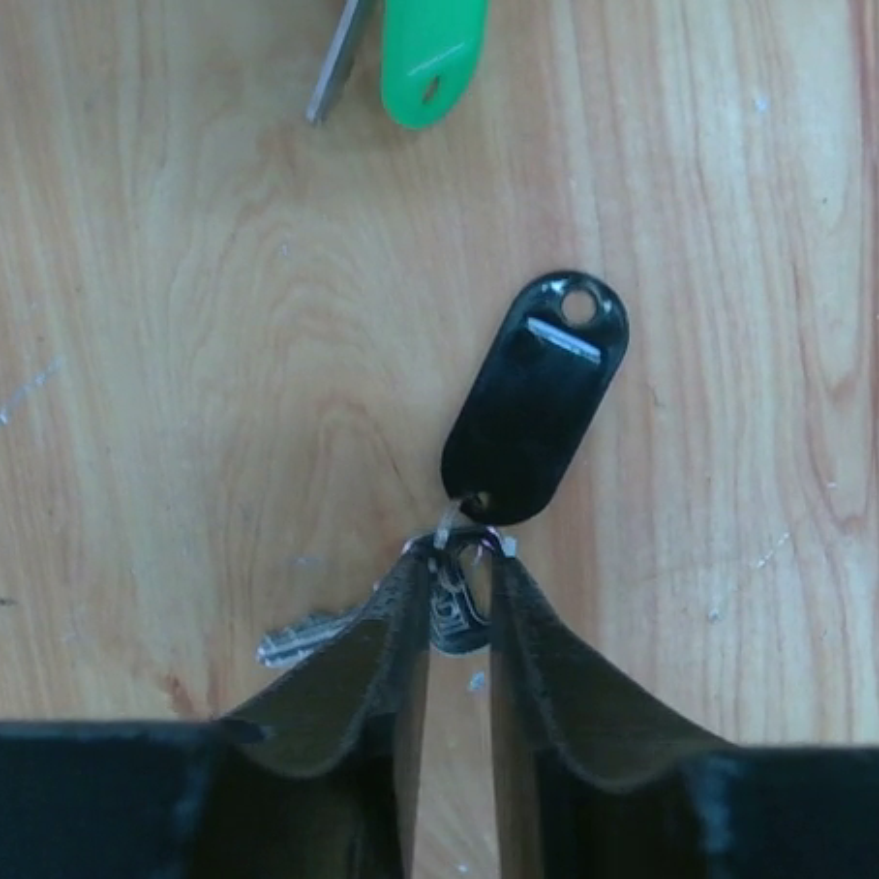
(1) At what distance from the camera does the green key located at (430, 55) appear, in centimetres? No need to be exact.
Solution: Close to 13 centimetres.
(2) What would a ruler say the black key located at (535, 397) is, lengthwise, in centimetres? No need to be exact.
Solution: Around 5 centimetres long.
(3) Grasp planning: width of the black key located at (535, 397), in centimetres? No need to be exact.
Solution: 2 centimetres, roughly.
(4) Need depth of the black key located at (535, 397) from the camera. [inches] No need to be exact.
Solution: Approximately 6 inches.
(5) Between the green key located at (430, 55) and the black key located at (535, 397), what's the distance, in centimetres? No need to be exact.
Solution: My estimate is 6 centimetres.
